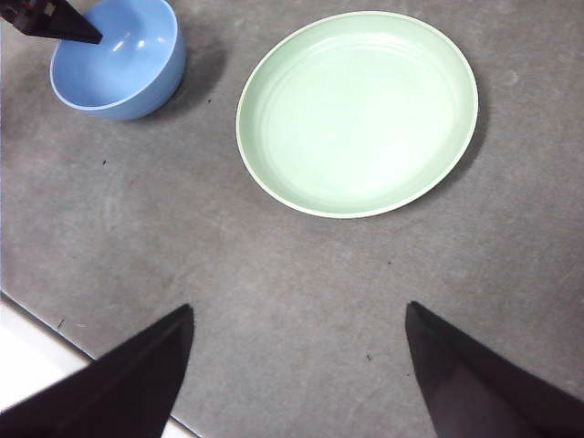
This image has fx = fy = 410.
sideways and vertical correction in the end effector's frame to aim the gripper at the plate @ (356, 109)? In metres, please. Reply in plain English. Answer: To center the plate @ (356, 109) on the tool axis, the gripper moves 0.051 metres to the right and 0.029 metres up.
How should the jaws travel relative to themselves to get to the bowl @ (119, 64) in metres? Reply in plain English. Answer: In gripper coordinates, the offset from the fingertips to the bowl @ (119, 64) is 0.196 metres to the left, 0.065 metres up and 0.377 metres forward.
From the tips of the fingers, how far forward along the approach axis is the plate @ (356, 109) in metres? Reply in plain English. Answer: The approach-axis offset between the TCP and the plate @ (356, 109) is 0.274 metres.
